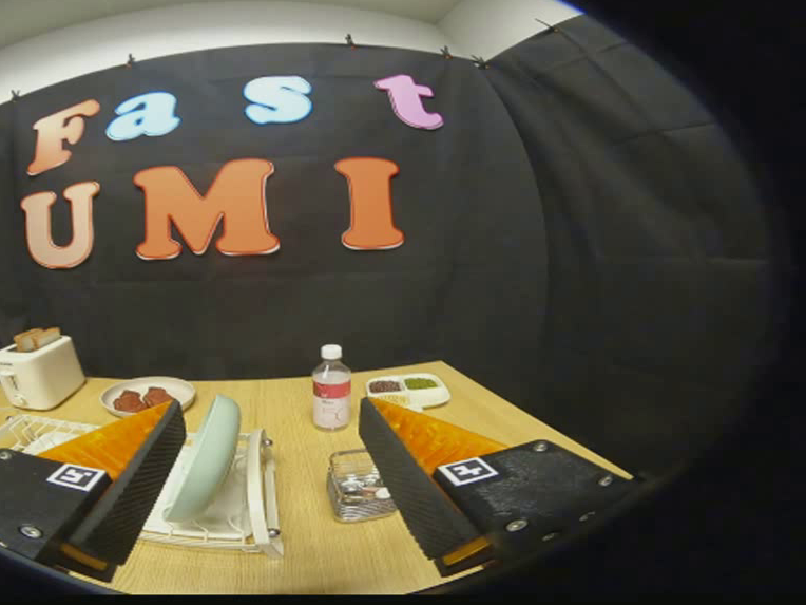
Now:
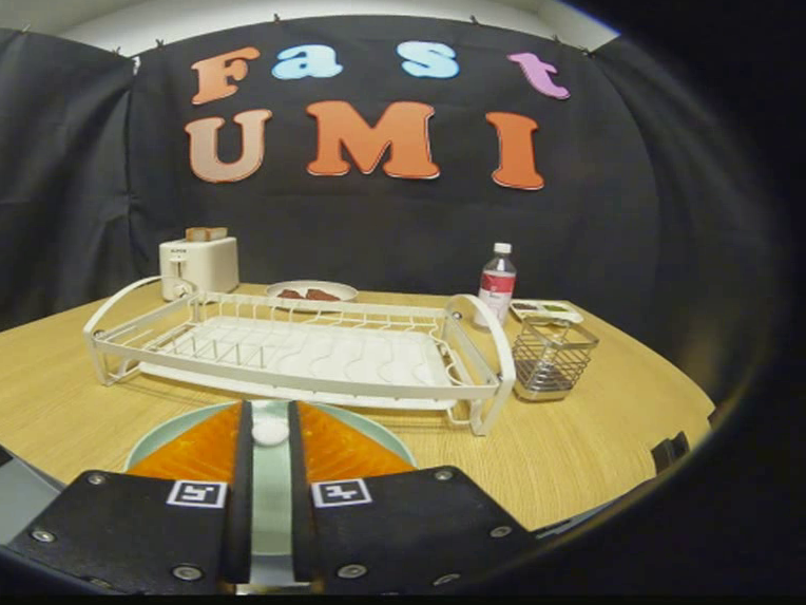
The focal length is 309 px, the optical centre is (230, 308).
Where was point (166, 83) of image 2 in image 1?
[10, 147]
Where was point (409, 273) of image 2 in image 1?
[261, 357]
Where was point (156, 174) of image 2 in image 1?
[2, 256]
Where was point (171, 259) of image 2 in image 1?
[2, 372]
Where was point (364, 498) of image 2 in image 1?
on the gripper
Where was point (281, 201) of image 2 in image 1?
[116, 288]
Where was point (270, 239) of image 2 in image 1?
[113, 328]
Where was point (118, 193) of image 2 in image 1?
out of view
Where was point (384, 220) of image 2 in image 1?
[227, 301]
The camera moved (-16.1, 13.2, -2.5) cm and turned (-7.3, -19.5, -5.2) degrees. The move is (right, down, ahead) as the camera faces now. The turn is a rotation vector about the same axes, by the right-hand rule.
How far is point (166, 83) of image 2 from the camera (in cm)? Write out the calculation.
Same point in image 1: (10, 147)
Lens distortion: too large to triangulate
Estimated depth ≈ 80.8 cm
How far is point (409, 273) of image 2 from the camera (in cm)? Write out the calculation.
Same point in image 1: (261, 357)
Lens distortion: too large to triangulate
Estimated depth ≈ 68.6 cm
